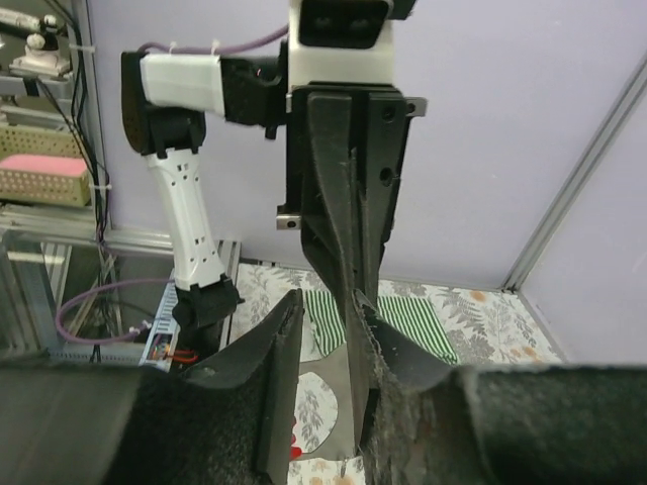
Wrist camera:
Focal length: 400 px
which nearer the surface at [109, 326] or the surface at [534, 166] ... the surface at [109, 326]
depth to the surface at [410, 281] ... 95.9 cm
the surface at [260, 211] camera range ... 88.8 cm
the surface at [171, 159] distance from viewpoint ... 51.1 cm
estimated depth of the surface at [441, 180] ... 87.6 cm
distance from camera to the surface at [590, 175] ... 86.4 cm
